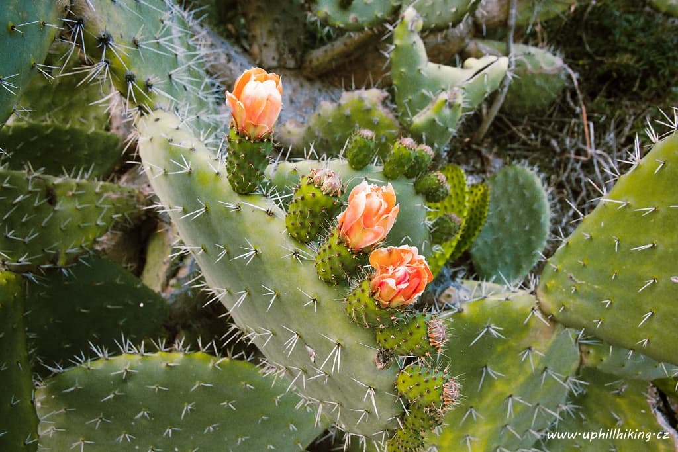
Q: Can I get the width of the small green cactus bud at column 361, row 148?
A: approx. 0.028 m
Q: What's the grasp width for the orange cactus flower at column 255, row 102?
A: approx. 0.043 m
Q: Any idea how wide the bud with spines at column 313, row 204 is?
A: approx. 0.034 m
